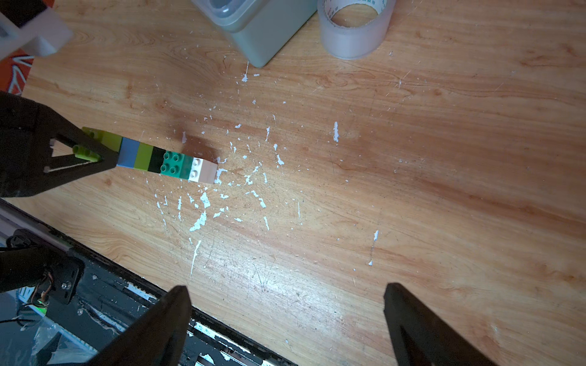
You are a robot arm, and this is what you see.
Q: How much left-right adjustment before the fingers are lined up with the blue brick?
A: left: 7 inches
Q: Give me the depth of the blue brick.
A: 10 inches
